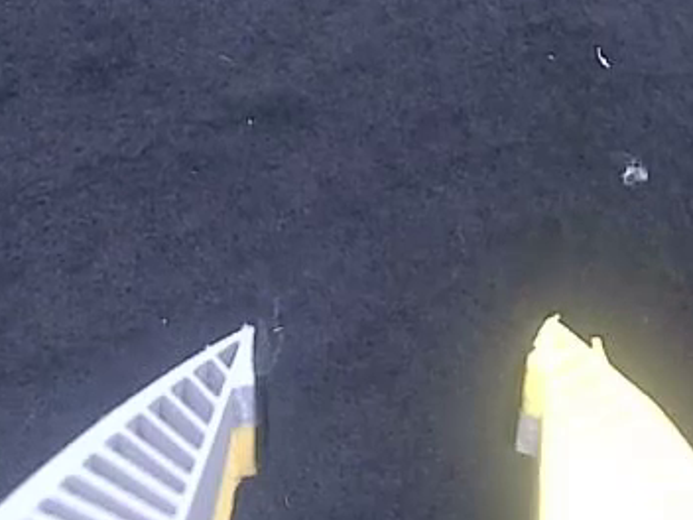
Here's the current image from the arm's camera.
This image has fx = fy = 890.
1. Which one is more distant from the lens: the spot at (56, 414) or the spot at (404, 325)?
the spot at (404, 325)
2. Which one is more distant from the lens: the spot at (560, 485) or the spot at (420, 503)?
the spot at (420, 503)
3. Which one is more distant from the lens: the spot at (125, 357) or the spot at (619, 353)?
the spot at (619, 353)
4. Need depth of the spot at (416, 509) from the camera. Use centimeters.
21.6 cm
5. distance the spot at (619, 353) and the spot at (560, 485)
Use centimeters.
15.8 cm
6. What's the straight distance from the spot at (125, 357) over to the spot at (420, 503), in centimeters?
7.8 cm
